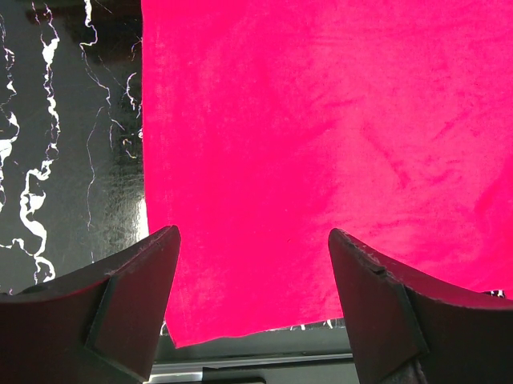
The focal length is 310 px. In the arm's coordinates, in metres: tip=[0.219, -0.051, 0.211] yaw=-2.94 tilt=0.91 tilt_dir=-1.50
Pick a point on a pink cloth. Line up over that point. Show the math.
Pink cloth: at (303, 118)
Spot straight below the gripper: (223, 217)
Offset right in the image ≈ 0.090 m
Offset up in the image ≈ 0.116 m
Image right, in the arm's axes = (cos(yaw), sin(yaw)) = (cos(-2.94), sin(-2.94)) = (-0.980, -0.200)
Image up, in the arm's axes = (-sin(yaw), cos(yaw)) = (0.200, -0.980)
Move = offset right × image right + offset up × image up = 0.090 × (-0.980, -0.200) + 0.116 × (0.200, -0.980) = (-0.065, -0.132) m
New position = tip + move = (0.219, -0.051) + (-0.065, -0.132) = (0.154, -0.183) m
Distance to move = √((-0.065)² + (-0.132)²) = 0.147 m
Lined up already (within 0.02 m)? 0.147 ≥ 0.02, so no
